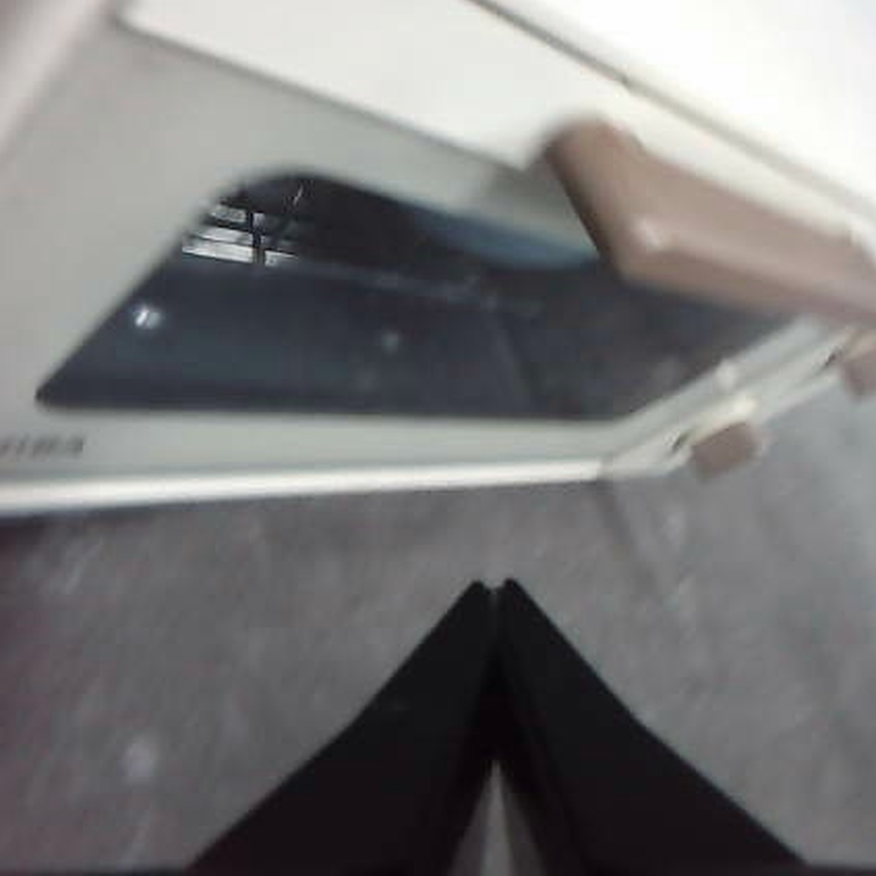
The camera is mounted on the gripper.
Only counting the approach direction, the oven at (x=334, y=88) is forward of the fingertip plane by 3 centimeters.
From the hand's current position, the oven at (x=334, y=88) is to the left.
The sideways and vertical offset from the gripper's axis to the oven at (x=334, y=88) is 2 centimeters left and 6 centimeters up.
